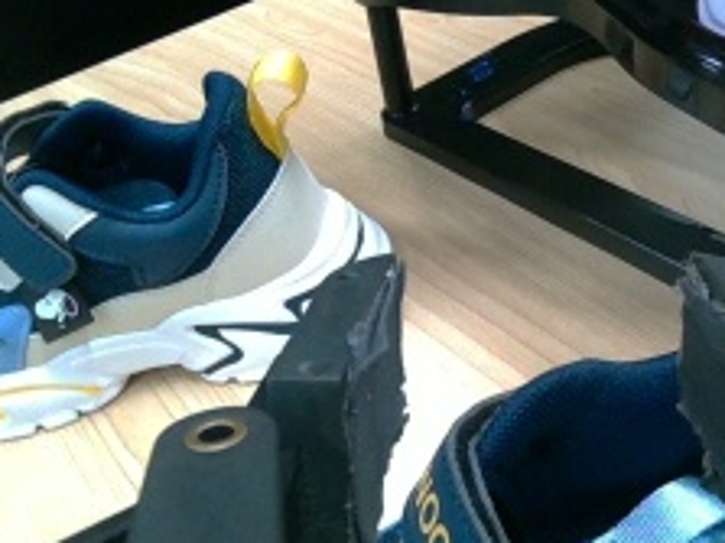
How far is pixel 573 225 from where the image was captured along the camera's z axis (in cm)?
30.2

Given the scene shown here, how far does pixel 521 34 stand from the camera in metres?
0.432

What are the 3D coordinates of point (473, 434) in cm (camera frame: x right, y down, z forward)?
(2.2, 3.2, 13.7)

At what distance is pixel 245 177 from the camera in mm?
245

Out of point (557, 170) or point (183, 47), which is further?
point (183, 47)

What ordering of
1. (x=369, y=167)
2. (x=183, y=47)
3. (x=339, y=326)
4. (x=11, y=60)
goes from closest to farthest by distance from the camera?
(x=339, y=326) → (x=369, y=167) → (x=183, y=47) → (x=11, y=60)

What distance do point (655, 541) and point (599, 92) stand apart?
0.298 metres

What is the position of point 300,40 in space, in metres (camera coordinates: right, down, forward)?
(-0.042, -0.166, 0.521)

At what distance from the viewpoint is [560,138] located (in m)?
0.363

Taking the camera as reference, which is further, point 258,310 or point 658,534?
point 258,310

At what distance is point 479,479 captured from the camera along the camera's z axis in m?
0.123

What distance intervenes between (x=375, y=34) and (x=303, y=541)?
320 mm

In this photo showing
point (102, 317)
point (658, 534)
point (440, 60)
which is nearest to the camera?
point (658, 534)

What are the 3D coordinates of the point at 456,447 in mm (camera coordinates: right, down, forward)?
(18, 33, 130)

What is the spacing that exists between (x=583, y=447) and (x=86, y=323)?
0.597 ft

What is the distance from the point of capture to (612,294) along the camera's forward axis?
275mm

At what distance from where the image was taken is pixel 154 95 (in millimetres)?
497

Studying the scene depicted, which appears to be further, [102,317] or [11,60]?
[11,60]

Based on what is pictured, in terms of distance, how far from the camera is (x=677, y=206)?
305 mm

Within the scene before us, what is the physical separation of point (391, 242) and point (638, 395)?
190mm

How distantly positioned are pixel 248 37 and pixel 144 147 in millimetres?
280

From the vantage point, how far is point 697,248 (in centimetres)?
26.6
